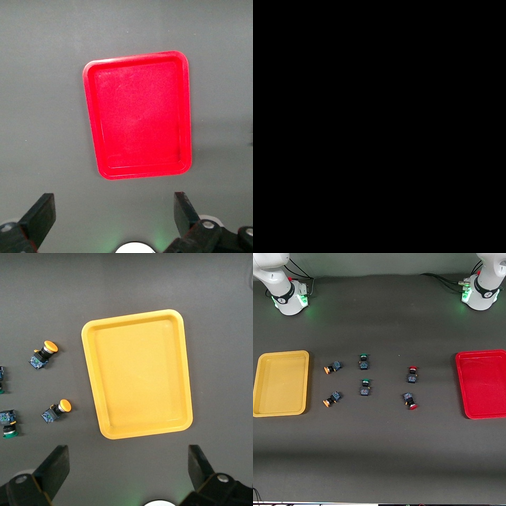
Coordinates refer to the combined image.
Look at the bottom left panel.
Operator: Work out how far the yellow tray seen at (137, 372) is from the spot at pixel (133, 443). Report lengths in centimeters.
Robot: ~22.0 centimeters
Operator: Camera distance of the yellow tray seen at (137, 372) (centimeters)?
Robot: ~57.1 centimeters
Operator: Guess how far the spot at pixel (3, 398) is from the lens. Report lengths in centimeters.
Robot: ~61.6 centimeters
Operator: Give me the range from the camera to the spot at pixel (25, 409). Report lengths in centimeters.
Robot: ~61.9 centimeters
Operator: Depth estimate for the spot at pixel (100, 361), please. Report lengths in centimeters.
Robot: ~57.2 centimeters
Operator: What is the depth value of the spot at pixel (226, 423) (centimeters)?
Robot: ~58.3 centimeters
